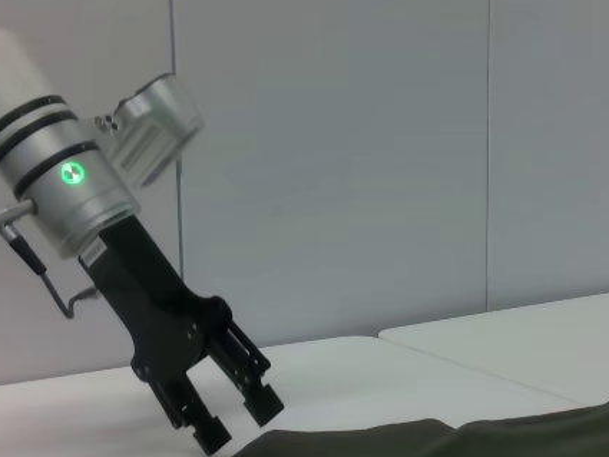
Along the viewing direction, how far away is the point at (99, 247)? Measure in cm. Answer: 54.8 cm
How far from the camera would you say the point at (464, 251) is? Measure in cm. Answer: 103.9 cm
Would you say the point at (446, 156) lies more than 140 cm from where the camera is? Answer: No
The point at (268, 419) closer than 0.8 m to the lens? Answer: Yes
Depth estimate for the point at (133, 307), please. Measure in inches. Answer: 21.9 in
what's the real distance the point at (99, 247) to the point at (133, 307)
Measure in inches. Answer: 1.7 in
